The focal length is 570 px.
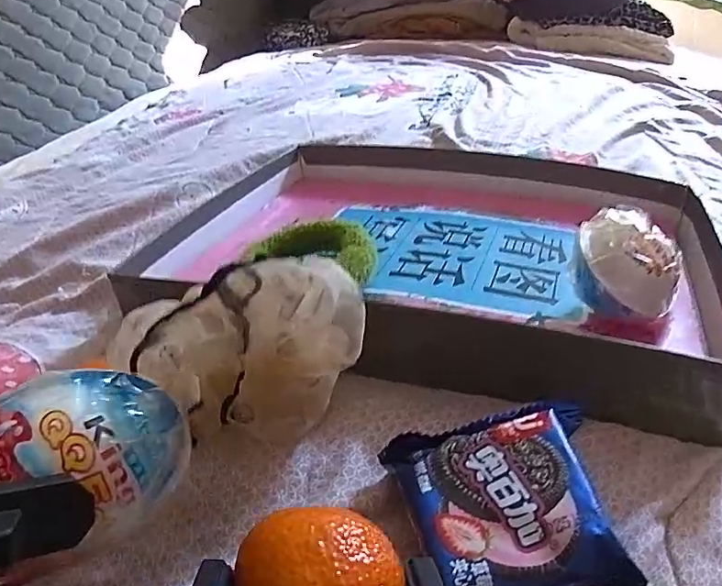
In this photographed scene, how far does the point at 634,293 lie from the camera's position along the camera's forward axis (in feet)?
0.708

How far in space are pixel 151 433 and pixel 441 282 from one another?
0.605ft

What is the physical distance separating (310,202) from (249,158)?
4.52 inches

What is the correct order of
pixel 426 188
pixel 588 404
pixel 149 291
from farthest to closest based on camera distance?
pixel 426 188 > pixel 149 291 > pixel 588 404

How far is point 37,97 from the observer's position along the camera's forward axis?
0.803 metres

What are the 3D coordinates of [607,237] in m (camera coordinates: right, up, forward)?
(0.106, 0.029, 0.229)

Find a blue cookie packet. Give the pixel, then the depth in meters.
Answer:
(515, 514), 0.141 meters

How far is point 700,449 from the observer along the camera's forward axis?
186 mm

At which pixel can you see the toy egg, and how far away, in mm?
[70, 458], 121 mm

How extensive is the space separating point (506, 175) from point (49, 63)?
828mm

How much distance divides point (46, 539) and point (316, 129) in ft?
1.717

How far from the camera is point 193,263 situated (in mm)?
337

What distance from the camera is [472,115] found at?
586 millimetres

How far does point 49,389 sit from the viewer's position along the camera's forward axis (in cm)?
13.3

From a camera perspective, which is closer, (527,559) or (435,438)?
(527,559)

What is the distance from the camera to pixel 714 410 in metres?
0.182

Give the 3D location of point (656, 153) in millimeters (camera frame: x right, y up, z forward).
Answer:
(284, 150, 487)

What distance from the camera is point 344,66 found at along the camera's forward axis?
853mm

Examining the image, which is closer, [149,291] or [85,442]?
[85,442]
